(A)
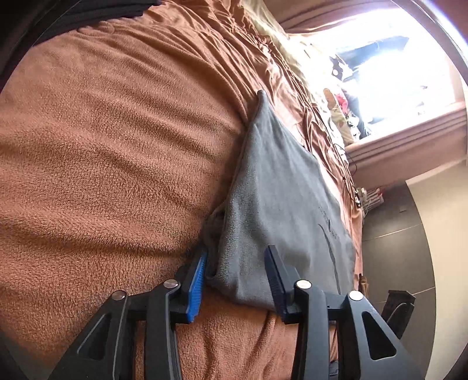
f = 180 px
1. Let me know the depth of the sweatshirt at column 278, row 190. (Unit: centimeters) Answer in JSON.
{"value_cm": 22.4}
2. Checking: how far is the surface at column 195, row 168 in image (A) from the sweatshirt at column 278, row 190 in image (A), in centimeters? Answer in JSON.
{"value_cm": 11.7}
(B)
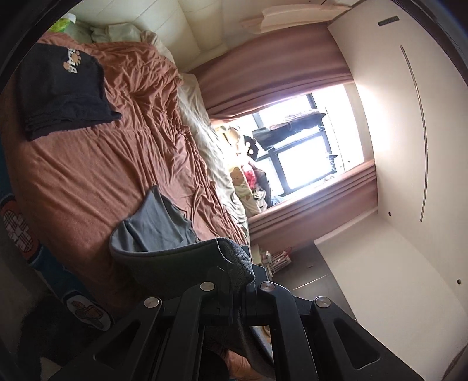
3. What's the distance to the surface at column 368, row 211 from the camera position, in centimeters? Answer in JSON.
{"value_cm": 224.6}
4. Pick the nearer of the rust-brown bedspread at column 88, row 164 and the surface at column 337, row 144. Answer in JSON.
{"value": "rust-brown bedspread at column 88, row 164"}
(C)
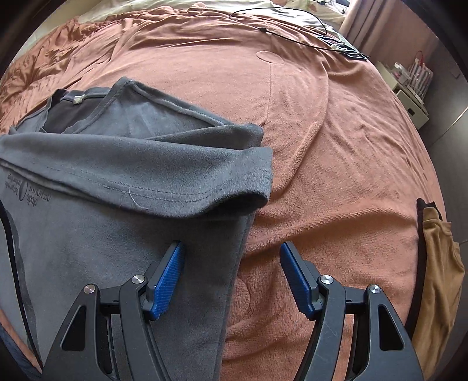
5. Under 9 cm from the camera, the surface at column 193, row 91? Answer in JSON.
{"value": false}
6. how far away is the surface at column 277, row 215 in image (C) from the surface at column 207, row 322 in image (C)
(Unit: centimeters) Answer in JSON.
{"value_cm": 9.3}
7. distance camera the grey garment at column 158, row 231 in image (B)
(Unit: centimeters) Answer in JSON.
{"value_cm": 48.7}
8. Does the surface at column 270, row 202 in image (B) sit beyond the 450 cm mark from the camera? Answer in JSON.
{"value": false}
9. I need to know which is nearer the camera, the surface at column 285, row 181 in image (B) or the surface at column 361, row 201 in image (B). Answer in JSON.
{"value": "surface at column 361, row 201 in image (B)"}
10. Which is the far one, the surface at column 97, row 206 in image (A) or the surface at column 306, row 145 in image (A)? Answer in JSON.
{"value": "surface at column 306, row 145 in image (A)"}
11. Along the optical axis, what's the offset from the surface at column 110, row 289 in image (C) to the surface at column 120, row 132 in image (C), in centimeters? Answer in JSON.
{"value_cm": 8.1}
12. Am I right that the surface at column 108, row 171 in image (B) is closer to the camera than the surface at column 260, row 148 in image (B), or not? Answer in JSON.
{"value": true}
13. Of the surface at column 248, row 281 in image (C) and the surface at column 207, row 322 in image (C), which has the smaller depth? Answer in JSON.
{"value": "surface at column 207, row 322 in image (C)"}
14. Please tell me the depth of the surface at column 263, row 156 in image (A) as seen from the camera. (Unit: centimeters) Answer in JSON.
{"value_cm": 21.7}
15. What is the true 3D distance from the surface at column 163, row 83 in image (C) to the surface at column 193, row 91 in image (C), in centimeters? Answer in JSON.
{"value_cm": 4.8}
